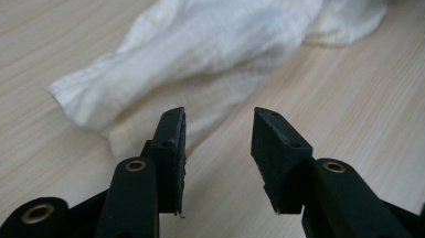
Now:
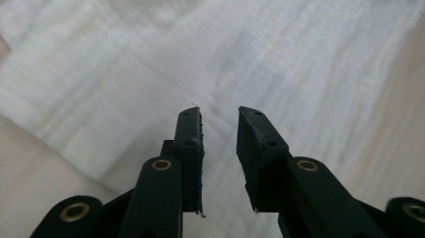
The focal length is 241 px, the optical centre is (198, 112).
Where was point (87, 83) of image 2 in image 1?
hidden
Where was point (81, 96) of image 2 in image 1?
hidden
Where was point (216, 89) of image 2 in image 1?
hidden
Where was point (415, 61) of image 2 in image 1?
out of view
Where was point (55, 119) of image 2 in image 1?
hidden
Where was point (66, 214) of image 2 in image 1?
on the gripper
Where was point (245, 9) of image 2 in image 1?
[323, 79]
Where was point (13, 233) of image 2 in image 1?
out of view
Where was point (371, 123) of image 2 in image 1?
out of view
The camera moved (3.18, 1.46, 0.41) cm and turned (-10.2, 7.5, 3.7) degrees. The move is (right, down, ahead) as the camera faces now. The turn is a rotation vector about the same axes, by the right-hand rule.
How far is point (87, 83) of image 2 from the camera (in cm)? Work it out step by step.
Match in image 1: hidden, so can't triangulate
Depth ~ 14.6 cm
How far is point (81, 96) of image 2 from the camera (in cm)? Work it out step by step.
Match in image 1: hidden, so can't triangulate
Depth ~ 14.3 cm
